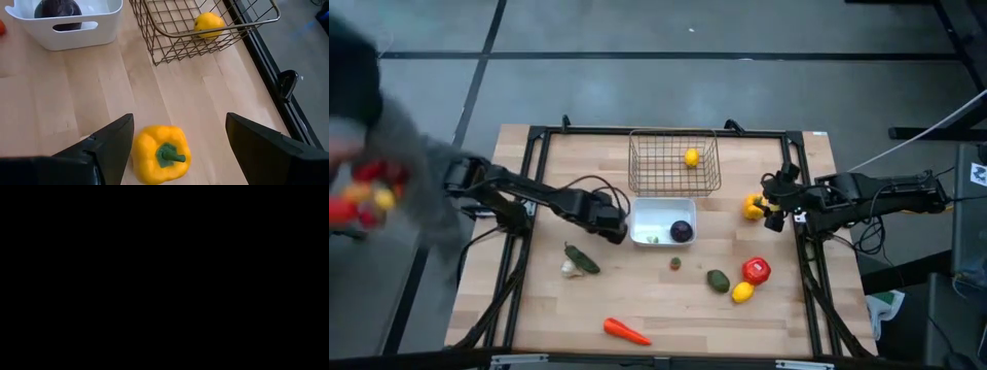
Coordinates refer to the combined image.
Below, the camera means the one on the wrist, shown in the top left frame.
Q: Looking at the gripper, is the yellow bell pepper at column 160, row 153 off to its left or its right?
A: left
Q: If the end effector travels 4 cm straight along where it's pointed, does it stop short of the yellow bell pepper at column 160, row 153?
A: yep
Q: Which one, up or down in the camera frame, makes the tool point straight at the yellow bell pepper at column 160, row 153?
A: down
